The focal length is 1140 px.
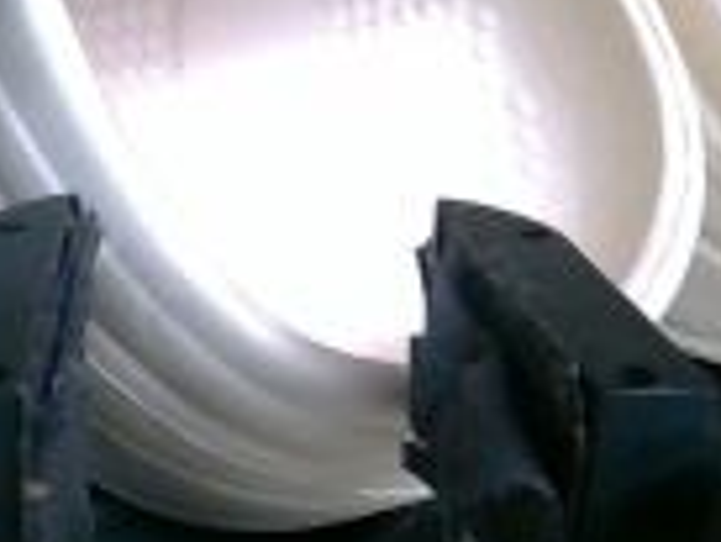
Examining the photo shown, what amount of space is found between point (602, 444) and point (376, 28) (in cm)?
8.3

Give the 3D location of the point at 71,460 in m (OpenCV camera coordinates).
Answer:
(-0.022, 0.014, 0.085)

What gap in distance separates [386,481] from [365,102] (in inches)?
1.84

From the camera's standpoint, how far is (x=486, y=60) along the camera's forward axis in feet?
0.491

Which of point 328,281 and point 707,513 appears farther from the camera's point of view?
point 328,281

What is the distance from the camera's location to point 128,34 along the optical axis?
0.138 meters

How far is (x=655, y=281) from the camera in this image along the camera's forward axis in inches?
4.87

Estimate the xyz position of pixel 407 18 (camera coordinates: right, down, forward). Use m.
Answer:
(0.006, -0.032, 0.149)

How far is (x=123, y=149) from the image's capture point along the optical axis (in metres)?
0.099

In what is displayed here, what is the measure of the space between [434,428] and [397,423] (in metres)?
0.014

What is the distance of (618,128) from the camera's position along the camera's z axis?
0.138 metres

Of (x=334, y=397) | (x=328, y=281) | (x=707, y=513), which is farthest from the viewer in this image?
(x=328, y=281)

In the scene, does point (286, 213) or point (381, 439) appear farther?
point (286, 213)

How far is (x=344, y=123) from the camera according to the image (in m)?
0.144

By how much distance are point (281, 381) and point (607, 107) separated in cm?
5.4

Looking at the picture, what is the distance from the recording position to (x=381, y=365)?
10.8 centimetres

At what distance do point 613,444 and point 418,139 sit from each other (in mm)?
73

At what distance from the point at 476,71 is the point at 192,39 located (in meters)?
0.037

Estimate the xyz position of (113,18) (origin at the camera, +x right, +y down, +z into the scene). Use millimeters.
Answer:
(-31, -31, 138)

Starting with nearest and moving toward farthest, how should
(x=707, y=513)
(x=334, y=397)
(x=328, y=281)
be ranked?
(x=707, y=513), (x=334, y=397), (x=328, y=281)

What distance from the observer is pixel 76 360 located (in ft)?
0.287

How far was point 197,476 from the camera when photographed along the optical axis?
0.123 metres
